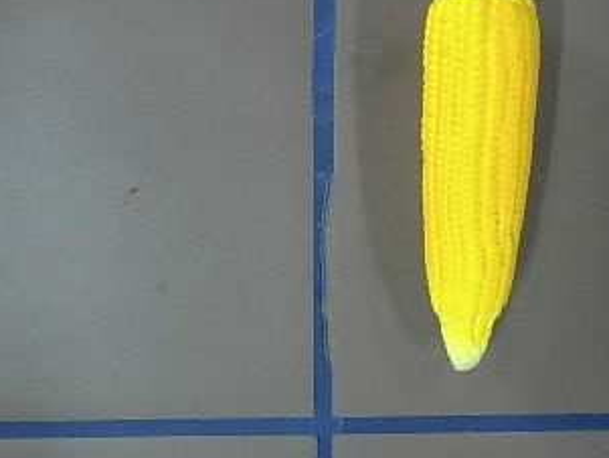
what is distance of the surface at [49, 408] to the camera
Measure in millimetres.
Roughly 490 mm

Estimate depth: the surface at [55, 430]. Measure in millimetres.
Roughly 494 mm

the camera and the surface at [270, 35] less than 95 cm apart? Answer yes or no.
Yes

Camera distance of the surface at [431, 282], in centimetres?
Roughly 44.3 cm

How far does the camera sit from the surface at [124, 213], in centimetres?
Roughly 46.1 cm

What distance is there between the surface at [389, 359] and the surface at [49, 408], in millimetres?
Roughly 178 mm

